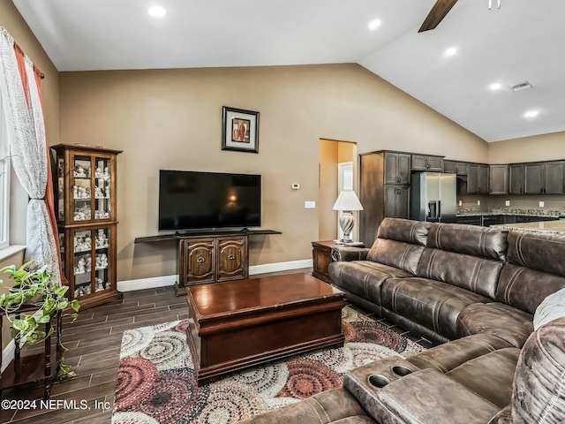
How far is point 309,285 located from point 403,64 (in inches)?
189

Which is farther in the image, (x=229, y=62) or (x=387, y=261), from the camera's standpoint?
(x=229, y=62)

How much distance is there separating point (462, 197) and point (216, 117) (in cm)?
647

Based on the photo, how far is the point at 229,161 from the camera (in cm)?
459

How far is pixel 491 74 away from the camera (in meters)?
5.16

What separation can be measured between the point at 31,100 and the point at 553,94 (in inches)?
304

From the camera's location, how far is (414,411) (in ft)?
2.79

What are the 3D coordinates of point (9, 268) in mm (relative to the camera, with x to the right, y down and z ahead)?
(-1627, 339, 1734)

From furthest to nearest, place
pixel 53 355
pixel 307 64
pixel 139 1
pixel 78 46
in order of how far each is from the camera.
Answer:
pixel 307 64 > pixel 78 46 > pixel 139 1 > pixel 53 355

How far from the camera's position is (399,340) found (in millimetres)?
2561

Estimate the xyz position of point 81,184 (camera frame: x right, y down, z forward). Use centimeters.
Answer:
(-227, -31, 329)

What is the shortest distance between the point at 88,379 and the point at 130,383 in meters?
0.32

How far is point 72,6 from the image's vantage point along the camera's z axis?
2.47 m

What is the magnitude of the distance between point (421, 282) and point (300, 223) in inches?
108

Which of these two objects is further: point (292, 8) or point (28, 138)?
point (292, 8)

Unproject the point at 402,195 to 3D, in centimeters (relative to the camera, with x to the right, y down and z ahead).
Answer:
(236, -32, 575)

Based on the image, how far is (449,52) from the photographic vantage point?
15.9 ft

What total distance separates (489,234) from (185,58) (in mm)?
4009

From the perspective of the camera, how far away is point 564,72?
15.6 feet

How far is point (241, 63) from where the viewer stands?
433cm

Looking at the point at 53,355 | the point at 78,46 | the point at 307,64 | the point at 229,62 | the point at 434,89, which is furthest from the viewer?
the point at 434,89

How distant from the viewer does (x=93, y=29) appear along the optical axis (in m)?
2.81

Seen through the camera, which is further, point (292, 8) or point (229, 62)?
point (229, 62)
